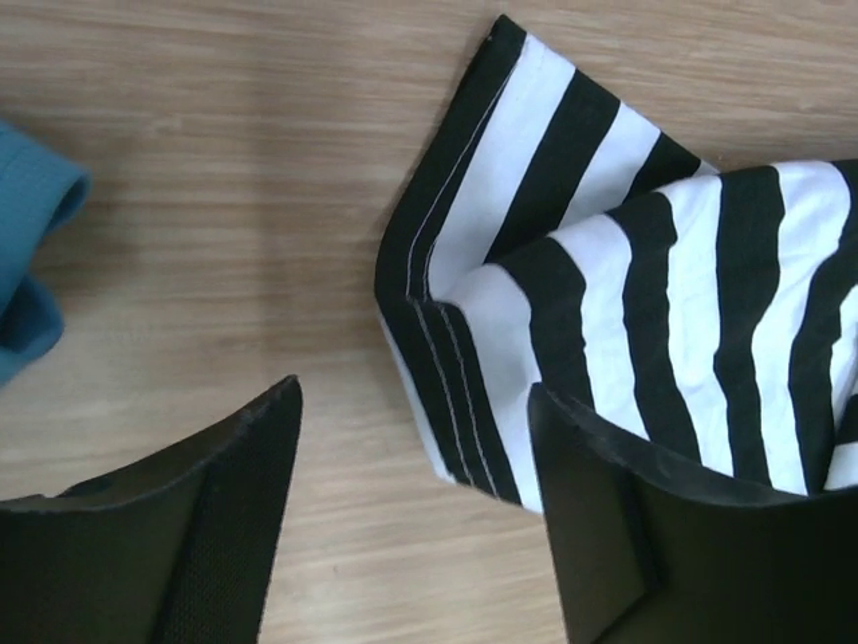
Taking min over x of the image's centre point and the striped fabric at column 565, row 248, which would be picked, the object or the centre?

the centre

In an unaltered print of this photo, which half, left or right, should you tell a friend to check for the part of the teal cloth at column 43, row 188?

left

